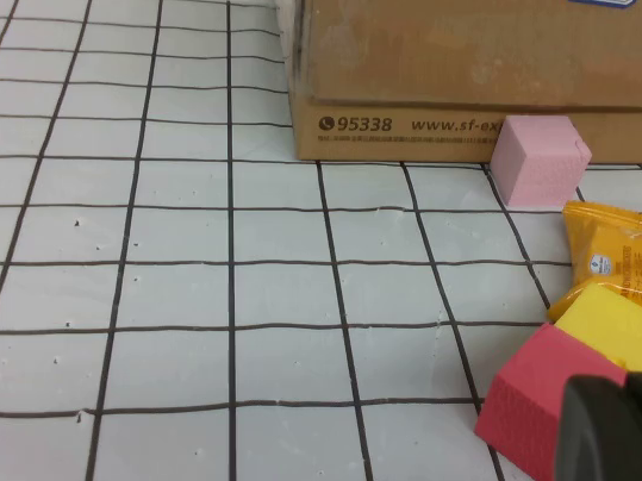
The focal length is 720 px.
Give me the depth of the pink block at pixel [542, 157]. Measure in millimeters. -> It's roughly 386 mm from the lens.
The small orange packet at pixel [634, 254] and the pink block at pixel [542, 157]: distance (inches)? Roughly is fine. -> approx 3 in
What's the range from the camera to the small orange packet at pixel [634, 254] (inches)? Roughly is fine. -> Looks like 13 in.
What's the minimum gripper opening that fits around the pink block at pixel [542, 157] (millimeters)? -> The pink block at pixel [542, 157]: about 54 mm.
